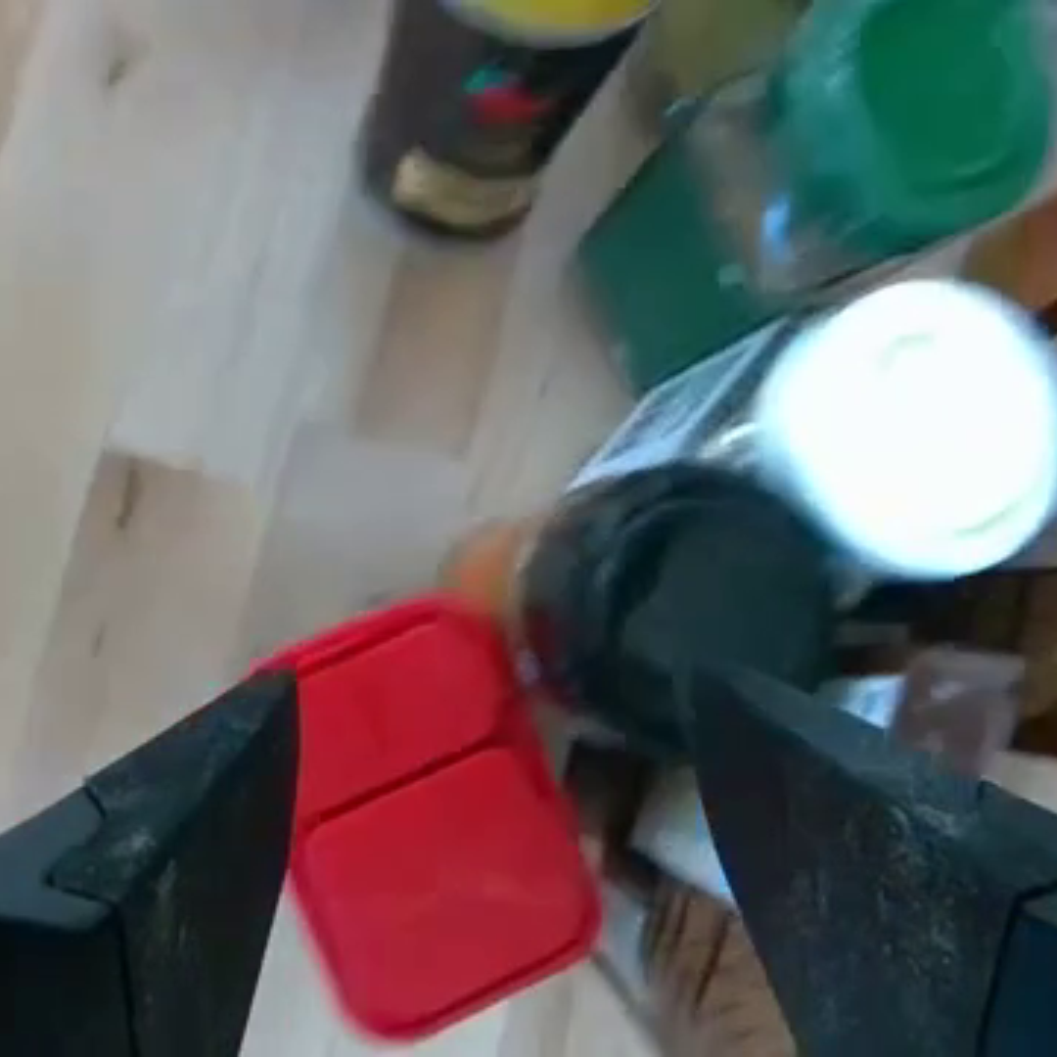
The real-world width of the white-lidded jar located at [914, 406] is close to 1.8 in.
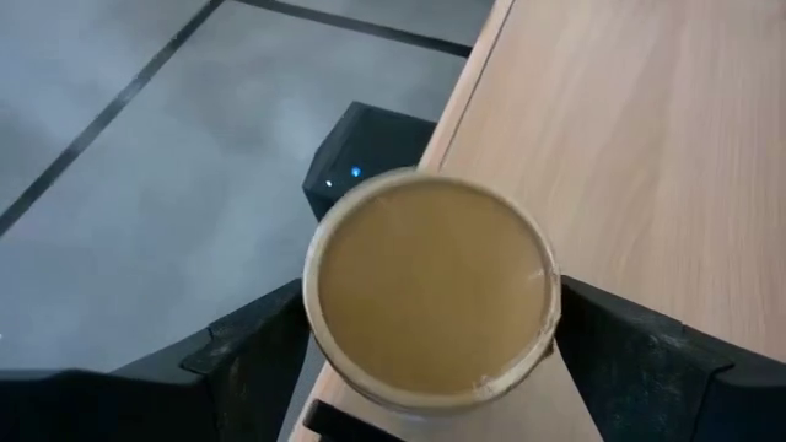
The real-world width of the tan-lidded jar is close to 2.3 in.
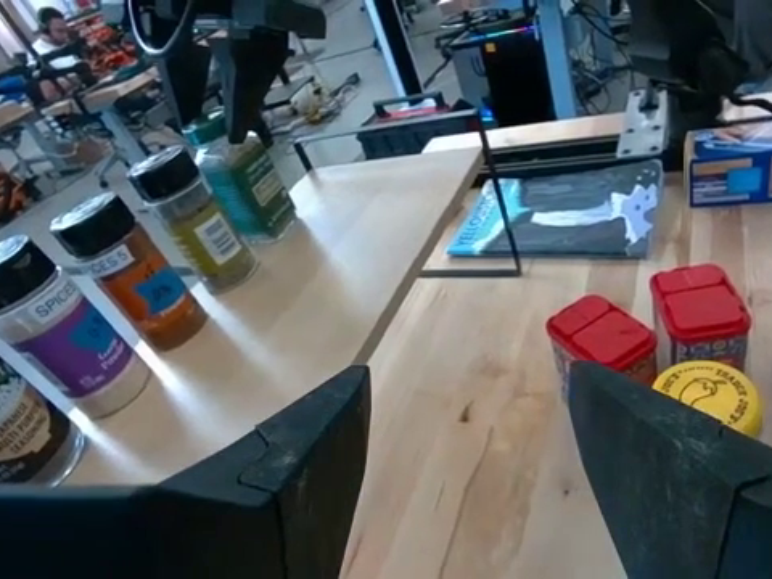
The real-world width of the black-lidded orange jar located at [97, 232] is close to 1.6 in.
